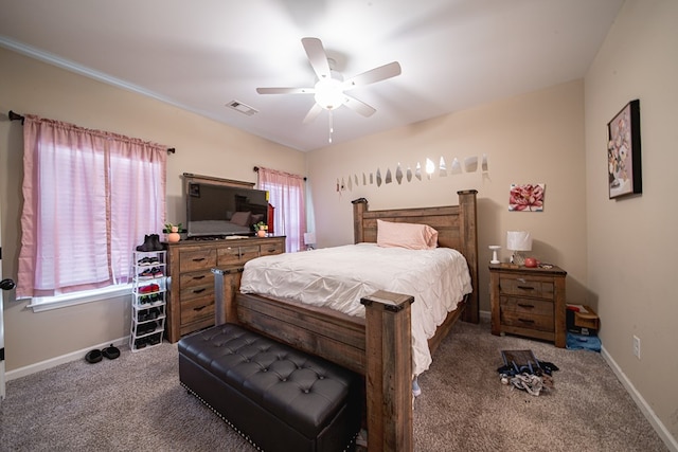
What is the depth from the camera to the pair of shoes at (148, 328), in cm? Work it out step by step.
Edges: (136, 331), (157, 325)
Real size across the view: about 23.6 cm
Apparent size = sqrt((157 - 136)^2 + (331 - 325)^2) = 22 px
Focal length: about 240 px
Depth = focal length * real size / apparent size = 240 * 23.6 / 22 = 257.5 cm
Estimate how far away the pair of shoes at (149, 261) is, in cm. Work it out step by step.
Edges: (136, 262), (159, 259)
Real size across the view: about 24.8 cm
Apparent size = sqrt((159 - 136)^2 + (262 - 259)^2) = 23 px
Depth = focal length * real size / apparent size = 240 * 24.8 / 23 = 258.8 cm
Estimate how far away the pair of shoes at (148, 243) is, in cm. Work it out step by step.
Edges: (136, 248), (163, 245)
Real size across the view: about 29.5 cm
Apparent size = sqrt((163 - 136)^2 + (248 - 245)^2) = 27 px
Depth = focal length * real size / apparent size = 240 * 29.5 / 27 = 262.2 cm
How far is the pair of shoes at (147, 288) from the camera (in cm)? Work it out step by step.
Edges: (138, 290), (159, 286)
Real size across the view: about 22.8 cm
Apparent size = sqrt((159 - 138)^2 + (290 - 286)^2) = 21 px
Depth = focal length * real size / apparent size = 240 * 22.8 / 21 = 260.6 cm
